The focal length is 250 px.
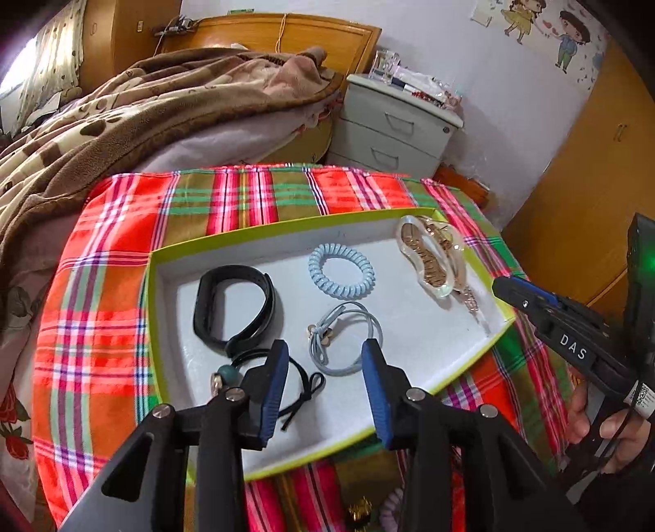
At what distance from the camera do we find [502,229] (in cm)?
118.4

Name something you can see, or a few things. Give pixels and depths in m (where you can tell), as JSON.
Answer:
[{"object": "yellow-green tray", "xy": [150, 311], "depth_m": 0.123}, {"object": "black band", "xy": [233, 307]}, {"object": "grey hair tie", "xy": [347, 337]}, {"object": "purple coil tie", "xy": [390, 510]}, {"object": "brown blanket", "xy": [122, 118]}, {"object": "light blue coil tie", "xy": [341, 276]}]

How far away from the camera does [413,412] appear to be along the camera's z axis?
70 mm

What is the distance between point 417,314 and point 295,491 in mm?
163

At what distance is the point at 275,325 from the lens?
16.7 cm

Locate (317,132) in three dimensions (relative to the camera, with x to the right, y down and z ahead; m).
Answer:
(-0.022, -0.486, 0.718)

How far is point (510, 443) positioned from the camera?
0.048m

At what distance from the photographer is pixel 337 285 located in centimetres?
19.0

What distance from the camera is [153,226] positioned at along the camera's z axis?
18.8cm

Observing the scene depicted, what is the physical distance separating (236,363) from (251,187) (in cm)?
18.4

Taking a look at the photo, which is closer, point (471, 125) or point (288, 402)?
point (288, 402)

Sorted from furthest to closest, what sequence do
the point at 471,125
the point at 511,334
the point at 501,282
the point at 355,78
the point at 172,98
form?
the point at 471,125 > the point at 355,78 > the point at 172,98 > the point at 511,334 > the point at 501,282

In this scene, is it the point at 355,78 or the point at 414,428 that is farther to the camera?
the point at 355,78

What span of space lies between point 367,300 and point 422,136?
744 millimetres

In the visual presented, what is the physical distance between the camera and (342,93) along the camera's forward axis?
0.690 m

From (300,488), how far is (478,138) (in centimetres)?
138.8

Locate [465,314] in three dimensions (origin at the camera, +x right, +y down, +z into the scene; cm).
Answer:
(13.7, 3.2, 21.5)

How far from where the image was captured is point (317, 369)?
15.6 cm
